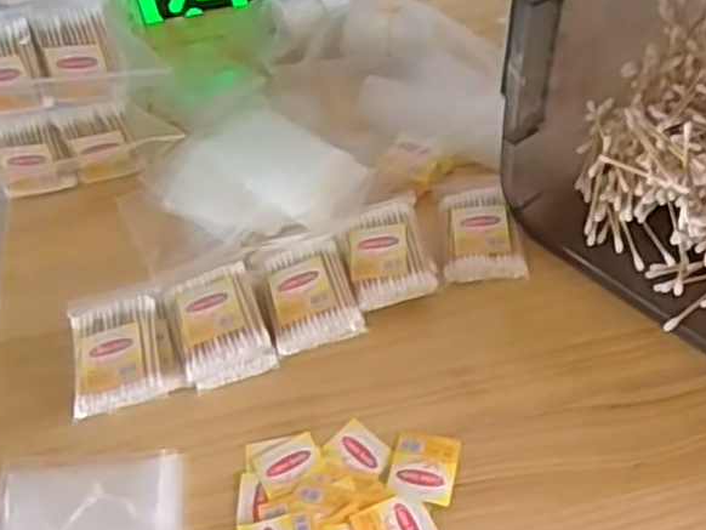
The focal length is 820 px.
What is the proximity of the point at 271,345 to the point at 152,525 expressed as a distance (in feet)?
0.42

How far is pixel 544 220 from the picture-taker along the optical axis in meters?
0.58

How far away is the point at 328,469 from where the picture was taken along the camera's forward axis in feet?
1.64

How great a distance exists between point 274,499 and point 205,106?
366mm

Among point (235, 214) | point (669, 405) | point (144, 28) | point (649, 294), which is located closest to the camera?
point (669, 405)

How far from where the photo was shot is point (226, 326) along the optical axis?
0.53 m

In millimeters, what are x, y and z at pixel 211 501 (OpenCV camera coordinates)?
(-85, 142, 500)

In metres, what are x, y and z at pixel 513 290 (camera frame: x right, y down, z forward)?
(0.111, 0.018, 0.560)

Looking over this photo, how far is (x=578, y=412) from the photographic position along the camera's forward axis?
1.631 feet

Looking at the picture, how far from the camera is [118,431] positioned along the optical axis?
525 millimetres

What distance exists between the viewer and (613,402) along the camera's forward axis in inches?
19.57

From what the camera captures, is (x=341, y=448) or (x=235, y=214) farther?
(x=235, y=214)

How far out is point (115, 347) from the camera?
1.770 feet

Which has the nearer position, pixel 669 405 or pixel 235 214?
pixel 669 405

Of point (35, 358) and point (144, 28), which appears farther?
point (144, 28)

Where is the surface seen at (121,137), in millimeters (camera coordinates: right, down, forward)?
(-179, -99, 643)

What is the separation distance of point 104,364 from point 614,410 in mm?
318

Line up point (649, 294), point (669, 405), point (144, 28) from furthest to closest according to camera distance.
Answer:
point (144, 28) > point (649, 294) > point (669, 405)

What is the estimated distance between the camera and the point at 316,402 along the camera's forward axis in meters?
0.53

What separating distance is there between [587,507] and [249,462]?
204mm

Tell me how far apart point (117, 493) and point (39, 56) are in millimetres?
314

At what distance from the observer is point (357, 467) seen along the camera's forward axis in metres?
0.50

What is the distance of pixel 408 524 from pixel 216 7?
1.781 feet
